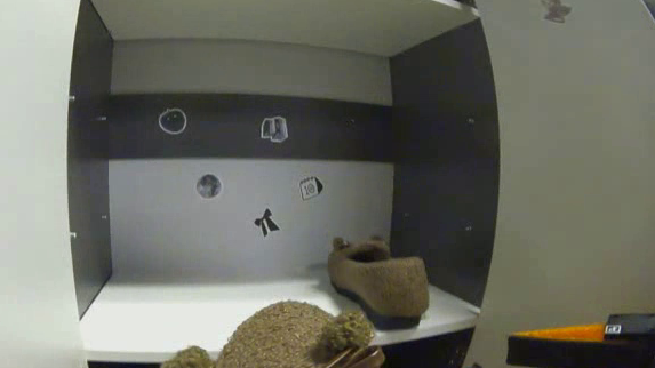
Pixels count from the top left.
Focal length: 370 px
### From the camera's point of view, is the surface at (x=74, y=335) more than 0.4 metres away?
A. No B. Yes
A

